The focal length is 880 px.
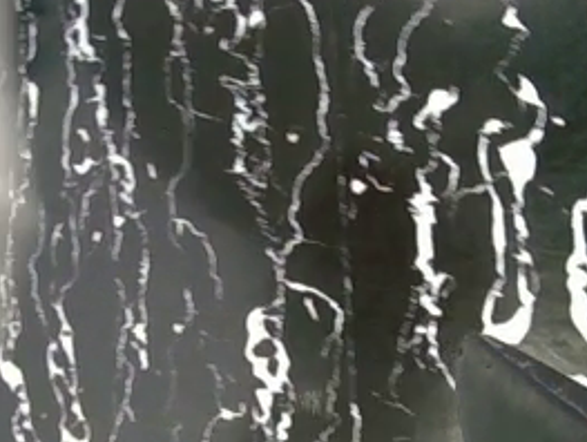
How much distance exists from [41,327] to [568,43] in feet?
1.194

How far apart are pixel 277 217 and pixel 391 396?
0.110 meters

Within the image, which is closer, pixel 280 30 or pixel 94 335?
pixel 280 30

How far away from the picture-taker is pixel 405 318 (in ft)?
1.338

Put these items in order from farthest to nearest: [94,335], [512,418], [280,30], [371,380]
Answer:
[94,335] → [280,30] → [371,380] → [512,418]

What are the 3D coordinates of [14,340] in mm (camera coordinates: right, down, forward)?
(-189, 81, 576)

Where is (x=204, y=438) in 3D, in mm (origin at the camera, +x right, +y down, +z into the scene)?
(-49, 118, 469)

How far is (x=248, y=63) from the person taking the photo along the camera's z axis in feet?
1.569

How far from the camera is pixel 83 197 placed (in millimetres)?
547

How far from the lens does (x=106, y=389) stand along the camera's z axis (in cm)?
51.9

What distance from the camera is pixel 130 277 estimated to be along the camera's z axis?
1.690ft

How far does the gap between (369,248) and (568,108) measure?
0.109 meters

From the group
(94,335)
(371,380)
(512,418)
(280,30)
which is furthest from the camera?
(94,335)

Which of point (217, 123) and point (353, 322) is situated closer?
point (353, 322)

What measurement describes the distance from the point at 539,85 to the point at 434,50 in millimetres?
54

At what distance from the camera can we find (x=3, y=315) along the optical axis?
1.920 feet

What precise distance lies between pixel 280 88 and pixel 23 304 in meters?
0.242

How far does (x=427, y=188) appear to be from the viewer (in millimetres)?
408

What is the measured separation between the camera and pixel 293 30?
0.463 m

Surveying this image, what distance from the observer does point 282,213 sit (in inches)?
17.92

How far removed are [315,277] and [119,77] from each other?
196 mm

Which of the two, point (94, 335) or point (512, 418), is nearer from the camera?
point (512, 418)

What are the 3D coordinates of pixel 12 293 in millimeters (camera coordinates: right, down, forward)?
(-193, 50, 583)
